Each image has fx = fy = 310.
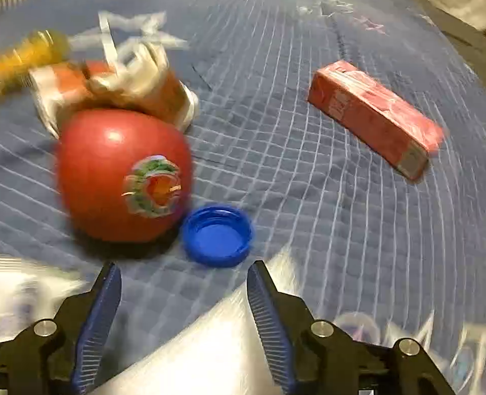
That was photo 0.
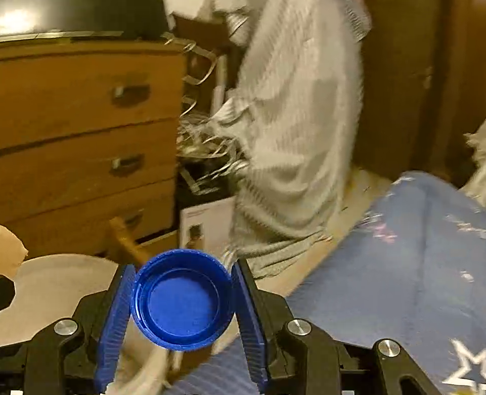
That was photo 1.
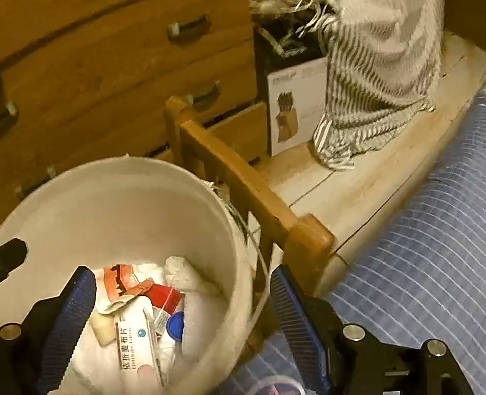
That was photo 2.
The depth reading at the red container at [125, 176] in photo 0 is 144mm.
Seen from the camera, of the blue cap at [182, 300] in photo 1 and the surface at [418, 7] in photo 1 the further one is the surface at [418, 7] in photo 1.
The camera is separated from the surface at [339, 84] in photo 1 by 1713mm.
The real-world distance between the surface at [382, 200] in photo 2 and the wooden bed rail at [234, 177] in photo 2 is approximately 859mm.
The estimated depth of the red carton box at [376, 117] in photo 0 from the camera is 260mm.
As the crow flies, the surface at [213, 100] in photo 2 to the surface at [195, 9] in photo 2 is 273mm.
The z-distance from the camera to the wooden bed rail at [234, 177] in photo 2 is 323mm.
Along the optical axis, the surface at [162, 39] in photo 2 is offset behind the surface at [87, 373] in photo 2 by 297mm.
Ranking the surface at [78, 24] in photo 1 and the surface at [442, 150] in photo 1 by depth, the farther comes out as the surface at [442, 150] in photo 1.
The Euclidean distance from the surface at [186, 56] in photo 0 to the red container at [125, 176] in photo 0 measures 235mm.
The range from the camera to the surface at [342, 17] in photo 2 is 886mm.
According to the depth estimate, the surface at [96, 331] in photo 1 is 74mm from the camera.
